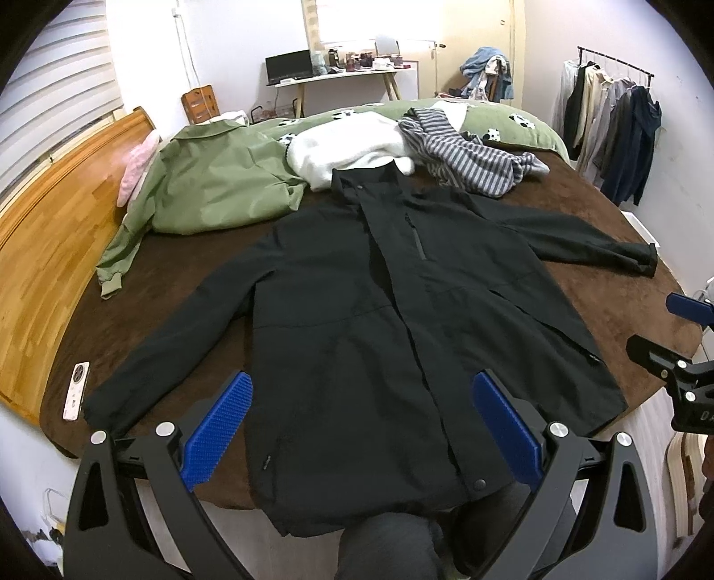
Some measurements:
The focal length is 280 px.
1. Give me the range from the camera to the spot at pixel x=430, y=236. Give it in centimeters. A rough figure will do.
The spot at pixel x=430, y=236 lies at roughly 56 cm from the camera.
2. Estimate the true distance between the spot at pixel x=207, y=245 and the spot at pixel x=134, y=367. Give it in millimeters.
The straight-line distance between the spot at pixel x=207, y=245 and the spot at pixel x=134, y=367 is 393 mm.
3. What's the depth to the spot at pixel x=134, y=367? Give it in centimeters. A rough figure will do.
The spot at pixel x=134, y=367 appears at a camera distance of 37 cm.
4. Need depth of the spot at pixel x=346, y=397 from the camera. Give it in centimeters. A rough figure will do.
From the viewpoint of this photo, the spot at pixel x=346, y=397 is 34 cm away.
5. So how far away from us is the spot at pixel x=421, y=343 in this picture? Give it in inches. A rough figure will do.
The estimated depth of the spot at pixel x=421, y=343 from the camera is 15 in.
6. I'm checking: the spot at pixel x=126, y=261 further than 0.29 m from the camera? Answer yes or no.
yes
